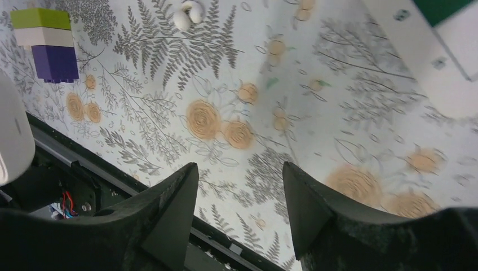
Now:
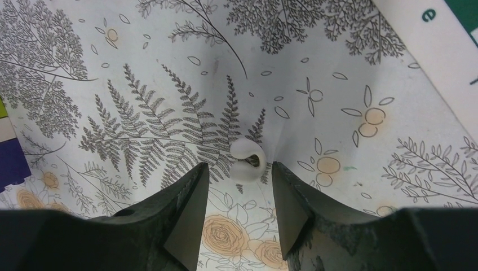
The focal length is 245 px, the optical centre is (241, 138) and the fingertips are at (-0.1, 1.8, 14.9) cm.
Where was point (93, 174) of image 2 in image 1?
[119, 73]
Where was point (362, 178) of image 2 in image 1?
[299, 57]
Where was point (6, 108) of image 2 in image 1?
[71, 23]
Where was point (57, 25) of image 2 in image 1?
out of view
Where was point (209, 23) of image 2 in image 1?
out of view
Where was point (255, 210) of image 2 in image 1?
[226, 93]
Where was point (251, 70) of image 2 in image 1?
out of view
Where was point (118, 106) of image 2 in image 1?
[142, 14]
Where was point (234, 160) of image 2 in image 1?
[213, 50]
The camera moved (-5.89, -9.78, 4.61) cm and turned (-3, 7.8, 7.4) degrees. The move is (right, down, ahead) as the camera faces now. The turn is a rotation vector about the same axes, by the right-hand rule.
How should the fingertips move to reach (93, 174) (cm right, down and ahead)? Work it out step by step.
Same point in image 1: (119, 73)
Lens distortion: small
Corrected for the turn = (119, 73) rotated by (3, -7.8, -7.4) degrees = (63, 73)
Disparity in y = 73 - 174 = -101 px
Pixels from centre = 73 - 138 = -65 px
Depth = (focal length · move down - pixels from centre · move ahead) / disparity = (245 · (-9.78) - (-65) · 4.61) / (-101) = (-2396.1 - (-299.65)) / (-101) = -2096.45 / (-101) = 20.8 cm
Right of the camera = (x - centre x) · depth / focal length = (93 - 241) · 20.8 / 245 = -12.6 cm
Down from the camera = (y - centre y) · depth / focal length = (174 - 138) · 20.8 / 245 = 3.1 cm
Offset = (right, down, depth) - fingertips = (-12.6, 3.1, 20.8) - (-0.1, 1.8, 14.9) = (-12.5, 1.3, 5.9) cm
Would the fingertips close on that exact spot? no
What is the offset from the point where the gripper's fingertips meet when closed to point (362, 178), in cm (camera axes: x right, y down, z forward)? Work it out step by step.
Same point in image 1: (299, 57)
Lens distortion: small
Corrected for the turn = (299, 57) rotated by (3, -7.8, -7.4) degrees = (254, 40)
Disparity in y = 40 - 178 = -138 px
Pixels from centre = 40 - 138 = -98 px
Depth = (focal length · move down - pixels from centre · move ahead) / disparity = (245 · (-9.78) - (-98) · 4.61) / (-138) = (-2396.1 - (-451.78)) / (-138) = -1944.32 / (-138) = 14.1 cm
Right of the camera = (x - centre x) · depth / focal length = (362 - 241) · 14.1 / 245 = 7.0 cm
Down from the camera = (y - centre y) · depth / focal length = (178 - 138) · 14.1 / 245 = 2.3 cm
Offset = (right, down, depth) - fingertips = (7.0, 2.3, 14.1) - (-0.1, 1.8, 14.9) = (7.1, 0.5, -0.8) cm
Would the fingertips close on that exact spot? no
